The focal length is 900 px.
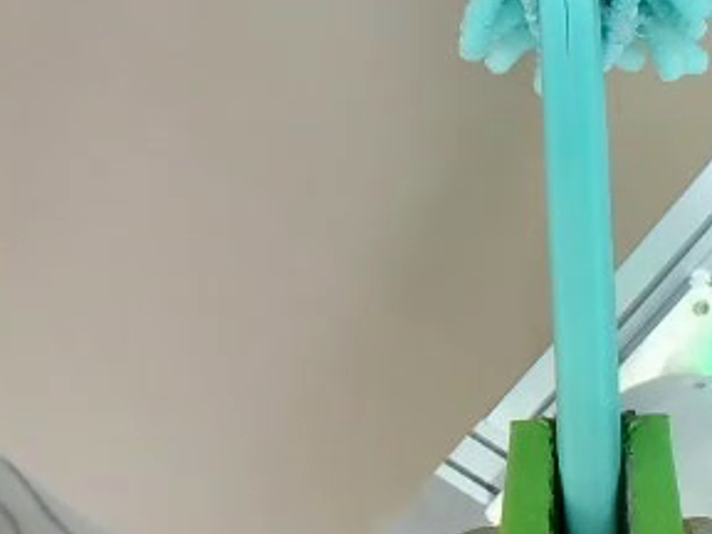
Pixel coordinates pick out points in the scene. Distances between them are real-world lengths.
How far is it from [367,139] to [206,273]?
11.1 cm

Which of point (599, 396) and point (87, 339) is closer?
point (599, 396)

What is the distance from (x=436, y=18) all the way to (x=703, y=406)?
0.324 m

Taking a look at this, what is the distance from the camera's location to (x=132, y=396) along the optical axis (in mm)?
497

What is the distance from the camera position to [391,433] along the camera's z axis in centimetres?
48.2

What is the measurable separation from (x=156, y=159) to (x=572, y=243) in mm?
342

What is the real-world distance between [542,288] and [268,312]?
14.1cm

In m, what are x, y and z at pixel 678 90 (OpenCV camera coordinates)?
(0.149, -0.082, 0.392)

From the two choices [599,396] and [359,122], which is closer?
[599,396]

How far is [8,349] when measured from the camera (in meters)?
0.500

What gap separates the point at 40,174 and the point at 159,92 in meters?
0.083

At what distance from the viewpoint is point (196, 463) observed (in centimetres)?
50.9

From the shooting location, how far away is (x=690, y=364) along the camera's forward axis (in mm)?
580

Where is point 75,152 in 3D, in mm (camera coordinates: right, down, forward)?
(-146, -57, 448)

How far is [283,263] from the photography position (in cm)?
45.4

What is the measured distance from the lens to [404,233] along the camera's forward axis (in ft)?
1.439

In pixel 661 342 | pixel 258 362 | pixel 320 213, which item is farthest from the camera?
pixel 661 342

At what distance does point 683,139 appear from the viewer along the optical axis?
40.1 cm

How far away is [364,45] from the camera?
16.03 inches

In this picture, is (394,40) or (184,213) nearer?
(394,40)

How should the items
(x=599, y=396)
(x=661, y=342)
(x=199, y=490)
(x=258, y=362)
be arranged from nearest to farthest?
(x=599, y=396) → (x=258, y=362) → (x=199, y=490) → (x=661, y=342)

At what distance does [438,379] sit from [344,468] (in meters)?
0.079

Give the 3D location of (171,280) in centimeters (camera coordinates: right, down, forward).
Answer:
(-9.7, 0.8, 46.6)
